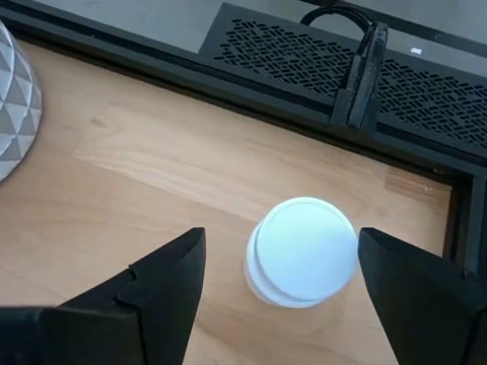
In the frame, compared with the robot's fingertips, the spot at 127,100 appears higher.
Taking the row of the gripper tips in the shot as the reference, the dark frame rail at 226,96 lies above it.
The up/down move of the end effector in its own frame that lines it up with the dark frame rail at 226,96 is 3.5 centimetres up.
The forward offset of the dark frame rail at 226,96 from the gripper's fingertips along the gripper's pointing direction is 11.0 centimetres.
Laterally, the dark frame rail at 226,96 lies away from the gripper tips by 2.4 centimetres to the left.
